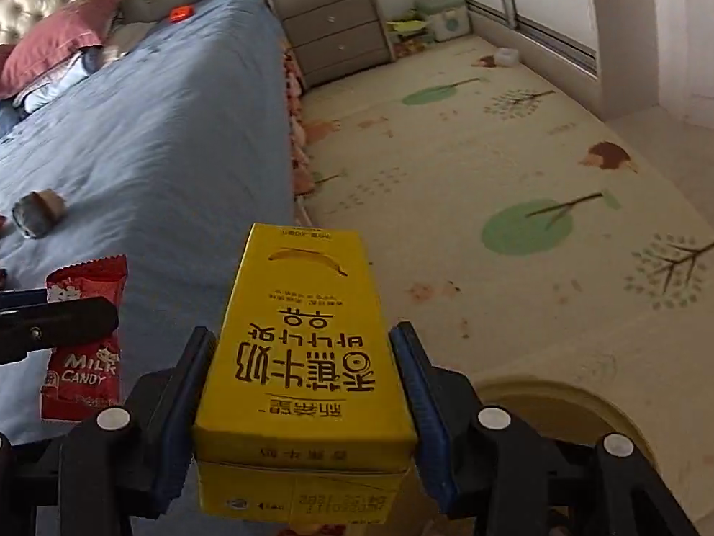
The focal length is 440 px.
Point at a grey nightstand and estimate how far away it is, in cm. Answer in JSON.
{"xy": [334, 28], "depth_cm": 168.6}
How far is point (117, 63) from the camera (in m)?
1.41
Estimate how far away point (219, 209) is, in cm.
51.3
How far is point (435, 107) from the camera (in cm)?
134.6
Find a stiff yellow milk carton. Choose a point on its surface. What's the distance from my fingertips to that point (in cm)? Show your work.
Where the fingertips would meet: at (301, 347), depth ≈ 12.9 cm
Stiff yellow milk carton: at (301, 431), depth ≈ 8.3 cm
Forward = object depth − fingertip depth = 8.3 − 12.9 = -4.6 cm
Right of the fingertips ≈ 0.0 cm
Down from the fingertips ≈ 0.5 cm
Distance = √(forward² + right² + down²) = √((-4.6)² + 0.0² + 0.5²) = 4.6 cm
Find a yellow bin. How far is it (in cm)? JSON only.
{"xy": [534, 402], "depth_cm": 35.5}
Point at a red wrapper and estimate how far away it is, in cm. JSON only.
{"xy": [82, 379], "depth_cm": 15.6}
